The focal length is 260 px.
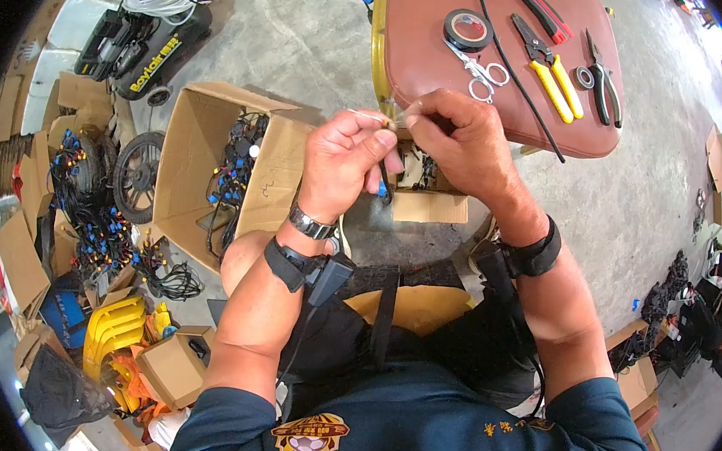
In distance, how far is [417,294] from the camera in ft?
1.737

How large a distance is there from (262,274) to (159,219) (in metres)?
0.586

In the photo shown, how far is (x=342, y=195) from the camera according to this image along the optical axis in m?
0.247

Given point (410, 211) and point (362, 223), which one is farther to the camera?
point (362, 223)

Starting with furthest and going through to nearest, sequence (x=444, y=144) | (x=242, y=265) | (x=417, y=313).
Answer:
(x=417, y=313)
(x=242, y=265)
(x=444, y=144)

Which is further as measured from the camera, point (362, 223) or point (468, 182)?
point (362, 223)

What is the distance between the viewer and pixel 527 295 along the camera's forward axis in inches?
9.90

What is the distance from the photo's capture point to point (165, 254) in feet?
3.310

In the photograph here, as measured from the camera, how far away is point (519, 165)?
2.191ft

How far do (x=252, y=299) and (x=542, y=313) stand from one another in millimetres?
334

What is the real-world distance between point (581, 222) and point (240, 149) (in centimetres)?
113.6

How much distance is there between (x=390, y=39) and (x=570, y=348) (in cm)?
43.1

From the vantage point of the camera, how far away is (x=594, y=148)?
0.803 feet

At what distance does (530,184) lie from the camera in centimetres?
67.4

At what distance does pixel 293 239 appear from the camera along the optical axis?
0.272 m

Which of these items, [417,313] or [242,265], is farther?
[417,313]

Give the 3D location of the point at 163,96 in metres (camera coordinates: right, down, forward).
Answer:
(-0.841, -0.547, 0.773)

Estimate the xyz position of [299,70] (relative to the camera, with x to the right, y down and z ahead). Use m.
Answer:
(-0.198, -0.491, 0.710)

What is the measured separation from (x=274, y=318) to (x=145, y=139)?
39.61 inches

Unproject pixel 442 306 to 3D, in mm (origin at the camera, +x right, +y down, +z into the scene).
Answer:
(163, 164, 495)

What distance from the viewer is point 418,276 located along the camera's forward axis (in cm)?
73.9

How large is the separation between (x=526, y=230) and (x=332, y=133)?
21.1cm

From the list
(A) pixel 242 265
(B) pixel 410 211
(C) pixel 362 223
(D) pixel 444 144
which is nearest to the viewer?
(D) pixel 444 144
